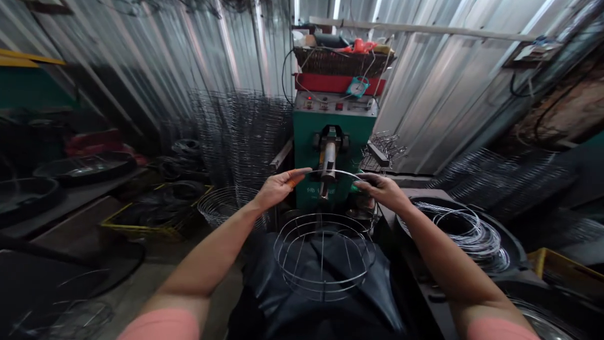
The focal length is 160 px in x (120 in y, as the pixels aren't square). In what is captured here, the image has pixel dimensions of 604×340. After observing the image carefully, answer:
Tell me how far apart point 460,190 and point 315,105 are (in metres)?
1.213

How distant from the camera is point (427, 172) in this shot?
155.3 centimetres

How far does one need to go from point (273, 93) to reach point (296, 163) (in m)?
0.752

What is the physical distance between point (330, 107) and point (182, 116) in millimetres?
1325

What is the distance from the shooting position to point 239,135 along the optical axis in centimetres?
84.9

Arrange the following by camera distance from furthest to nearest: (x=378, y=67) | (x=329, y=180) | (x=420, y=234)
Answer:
(x=329, y=180) > (x=378, y=67) > (x=420, y=234)

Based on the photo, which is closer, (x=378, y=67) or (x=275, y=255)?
(x=275, y=255)

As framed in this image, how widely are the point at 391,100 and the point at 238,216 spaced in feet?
4.383

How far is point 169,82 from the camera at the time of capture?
4.029ft

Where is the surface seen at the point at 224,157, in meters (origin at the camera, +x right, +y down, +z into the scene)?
(-0.504, -0.110, 1.107)

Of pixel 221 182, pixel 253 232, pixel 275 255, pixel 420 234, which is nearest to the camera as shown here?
pixel 420 234

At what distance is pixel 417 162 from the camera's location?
4.833 feet

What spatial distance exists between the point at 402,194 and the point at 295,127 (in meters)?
0.594

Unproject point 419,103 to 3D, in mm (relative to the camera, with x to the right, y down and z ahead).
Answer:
(848, -636, 1091)

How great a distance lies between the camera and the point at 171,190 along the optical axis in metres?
1.163

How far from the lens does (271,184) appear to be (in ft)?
1.025

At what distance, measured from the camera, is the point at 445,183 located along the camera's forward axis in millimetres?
1133

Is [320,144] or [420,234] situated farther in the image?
[320,144]

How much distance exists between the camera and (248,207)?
11.84 inches

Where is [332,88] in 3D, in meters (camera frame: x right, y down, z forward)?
(0.124, -0.434, 0.644)

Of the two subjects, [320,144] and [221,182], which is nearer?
[320,144]

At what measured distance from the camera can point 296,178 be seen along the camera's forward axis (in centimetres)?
33.5

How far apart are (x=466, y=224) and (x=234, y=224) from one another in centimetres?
83.8
